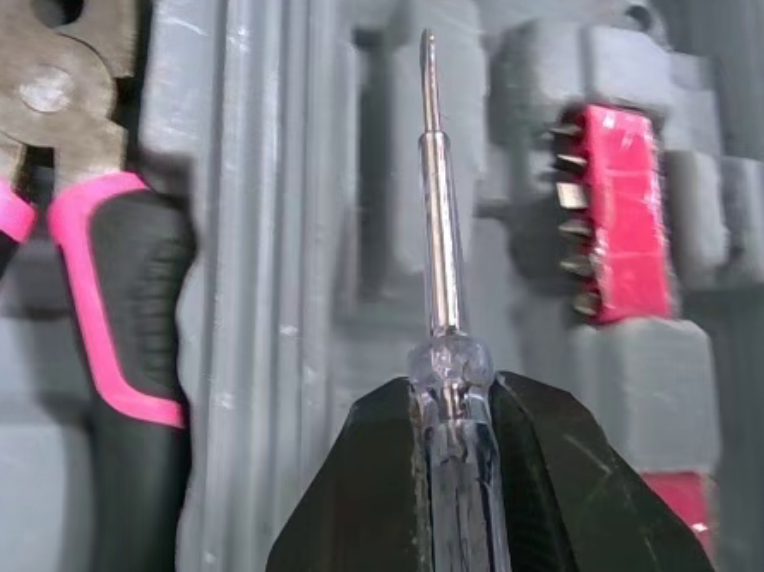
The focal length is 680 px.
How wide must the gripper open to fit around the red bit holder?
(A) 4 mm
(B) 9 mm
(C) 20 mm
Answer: C
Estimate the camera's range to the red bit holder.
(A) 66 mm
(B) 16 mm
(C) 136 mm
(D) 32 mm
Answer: C
